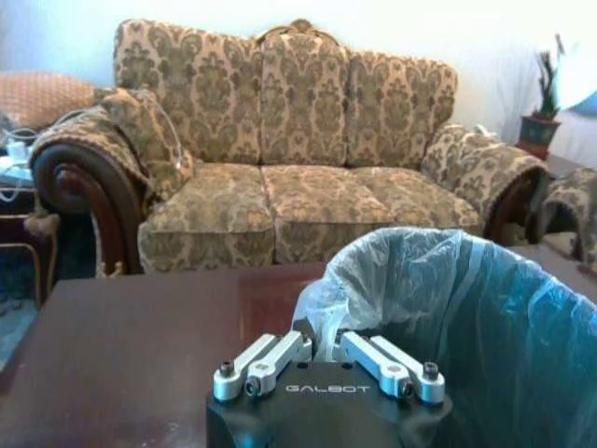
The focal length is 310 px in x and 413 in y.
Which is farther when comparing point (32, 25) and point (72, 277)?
point (32, 25)

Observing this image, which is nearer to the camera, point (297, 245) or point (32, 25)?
point (297, 245)

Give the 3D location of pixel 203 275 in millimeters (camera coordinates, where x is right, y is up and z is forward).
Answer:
(-272, -105, 846)

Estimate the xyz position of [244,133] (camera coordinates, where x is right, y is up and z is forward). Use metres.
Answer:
(-0.308, 0.378, 1.663)

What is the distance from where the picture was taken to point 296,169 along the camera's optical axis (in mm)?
1677

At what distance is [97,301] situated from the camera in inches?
28.40

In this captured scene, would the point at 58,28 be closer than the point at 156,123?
No

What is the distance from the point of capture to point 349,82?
1.794m

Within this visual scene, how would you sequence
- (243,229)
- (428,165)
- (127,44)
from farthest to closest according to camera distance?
1. (428,165)
2. (127,44)
3. (243,229)

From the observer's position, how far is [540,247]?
1.162 meters

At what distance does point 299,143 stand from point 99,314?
4.125ft

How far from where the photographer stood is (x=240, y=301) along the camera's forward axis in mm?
770

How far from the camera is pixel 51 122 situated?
1.290 meters

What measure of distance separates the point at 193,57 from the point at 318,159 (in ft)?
2.554

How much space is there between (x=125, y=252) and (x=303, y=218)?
2.314 feet

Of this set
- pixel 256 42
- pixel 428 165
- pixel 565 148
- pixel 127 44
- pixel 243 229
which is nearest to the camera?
pixel 243 229

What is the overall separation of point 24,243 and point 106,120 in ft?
1.536

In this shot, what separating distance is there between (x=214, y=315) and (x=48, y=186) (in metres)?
0.777

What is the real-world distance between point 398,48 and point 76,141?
190.8 cm

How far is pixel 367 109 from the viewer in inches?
71.22

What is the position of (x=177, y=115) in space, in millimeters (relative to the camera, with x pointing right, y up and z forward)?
(-634, 426, 1555)

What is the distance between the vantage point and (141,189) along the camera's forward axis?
3.882ft

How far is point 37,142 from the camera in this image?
101.2 cm
